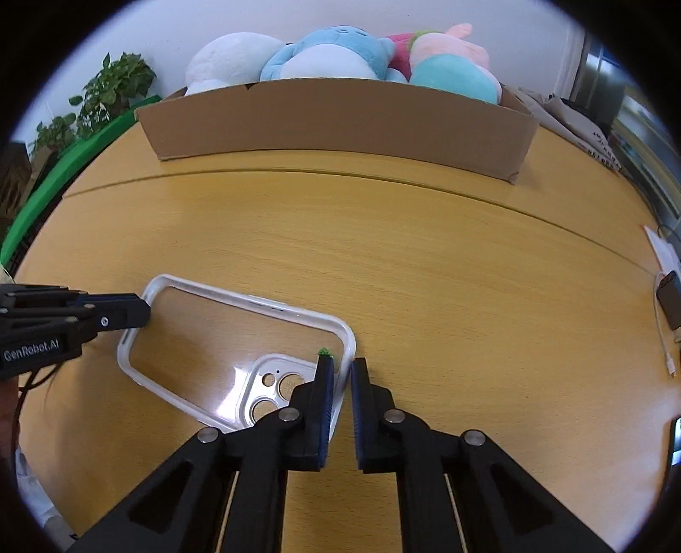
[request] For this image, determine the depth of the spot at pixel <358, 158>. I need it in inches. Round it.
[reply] 9 in
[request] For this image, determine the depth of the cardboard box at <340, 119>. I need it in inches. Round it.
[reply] 8 in
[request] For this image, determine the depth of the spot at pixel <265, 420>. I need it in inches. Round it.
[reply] 3 in
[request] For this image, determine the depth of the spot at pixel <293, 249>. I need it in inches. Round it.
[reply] 7 in
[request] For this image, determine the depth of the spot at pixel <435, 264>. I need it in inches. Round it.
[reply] 7 in
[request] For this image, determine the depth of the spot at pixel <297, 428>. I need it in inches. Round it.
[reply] 3 in
